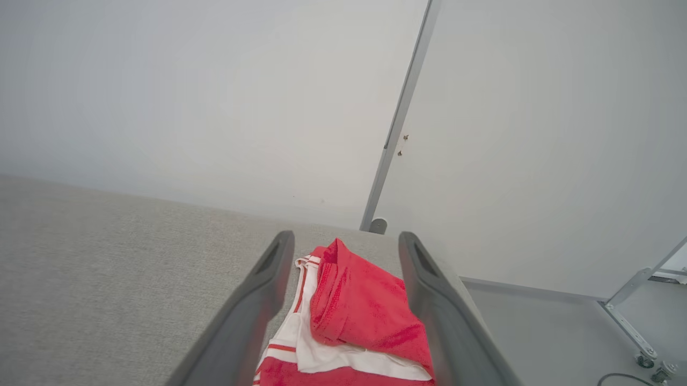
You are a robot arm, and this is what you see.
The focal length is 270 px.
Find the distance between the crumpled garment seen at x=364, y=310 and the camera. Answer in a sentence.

I'd say 9.1 in.

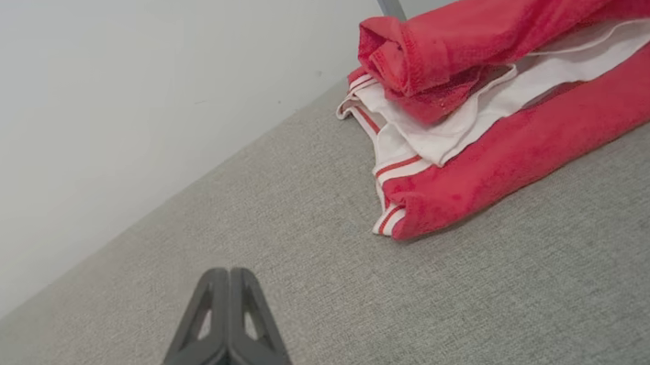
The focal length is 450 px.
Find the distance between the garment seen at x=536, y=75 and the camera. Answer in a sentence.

I'd say 10.4 in.

